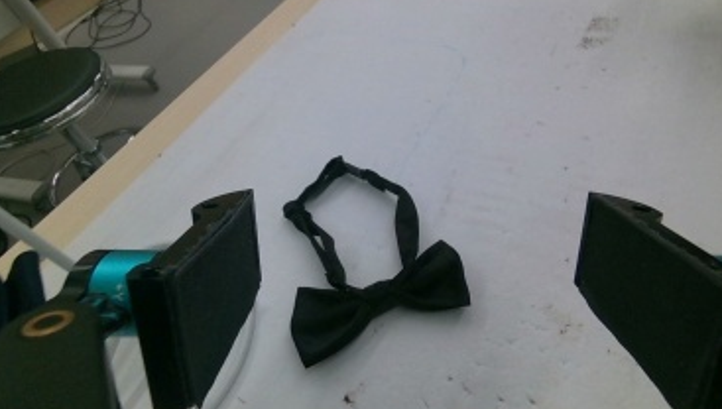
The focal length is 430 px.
From the camera, how far is point (471, 144)? Roughly is fine.
It's about 304 mm away.

What's the depth to point (707, 311)? Roughly is fine.
The depth is 64 mm.

In this picture, how far from the camera is point (359, 323)? Roughly is fine.
The camera is 227 mm from point (359, 323).

From this vantage point, how far off is point (376, 366)? Roughly is fine.
223 mm from the camera.

